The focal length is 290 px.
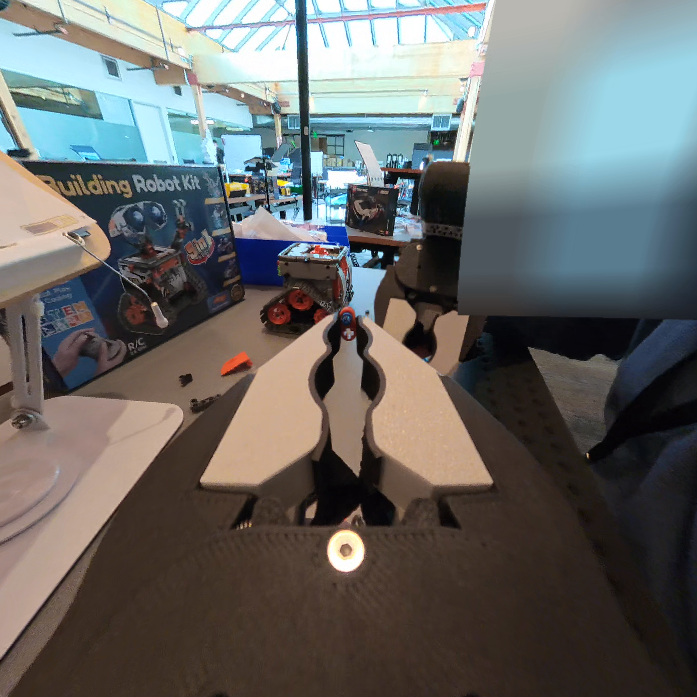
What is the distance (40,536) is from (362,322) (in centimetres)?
27.4

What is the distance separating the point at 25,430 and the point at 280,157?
3.635 metres

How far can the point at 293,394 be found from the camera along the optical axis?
87 millimetres

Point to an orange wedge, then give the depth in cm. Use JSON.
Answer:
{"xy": [235, 364], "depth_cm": 37.6}

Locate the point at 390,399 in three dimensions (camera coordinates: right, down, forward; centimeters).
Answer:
(1.2, 1.5, 8.5)

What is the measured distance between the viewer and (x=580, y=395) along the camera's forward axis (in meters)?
1.585

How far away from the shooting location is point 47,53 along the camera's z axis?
449.2 centimetres

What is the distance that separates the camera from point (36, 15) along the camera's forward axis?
425.9 centimetres

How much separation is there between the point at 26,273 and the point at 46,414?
0.623ft

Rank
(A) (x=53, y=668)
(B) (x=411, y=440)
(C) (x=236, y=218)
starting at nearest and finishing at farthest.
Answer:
1. (A) (x=53, y=668)
2. (B) (x=411, y=440)
3. (C) (x=236, y=218)

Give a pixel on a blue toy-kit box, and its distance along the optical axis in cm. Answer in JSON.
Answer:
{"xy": [139, 260], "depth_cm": 37.8}

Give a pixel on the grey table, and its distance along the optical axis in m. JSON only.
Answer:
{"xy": [226, 339], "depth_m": 0.450}

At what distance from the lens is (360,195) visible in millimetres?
1907

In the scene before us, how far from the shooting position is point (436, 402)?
0.276 ft

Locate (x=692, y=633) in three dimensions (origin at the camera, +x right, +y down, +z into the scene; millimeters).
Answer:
(203, 168, 173)

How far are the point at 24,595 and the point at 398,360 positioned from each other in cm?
26.7

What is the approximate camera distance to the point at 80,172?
1.012 feet

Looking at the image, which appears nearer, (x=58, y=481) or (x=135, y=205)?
(x=58, y=481)

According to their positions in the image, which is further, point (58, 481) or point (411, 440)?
point (58, 481)

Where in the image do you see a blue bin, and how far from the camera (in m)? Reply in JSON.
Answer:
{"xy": [260, 256], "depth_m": 0.613}

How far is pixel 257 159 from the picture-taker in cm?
291.9
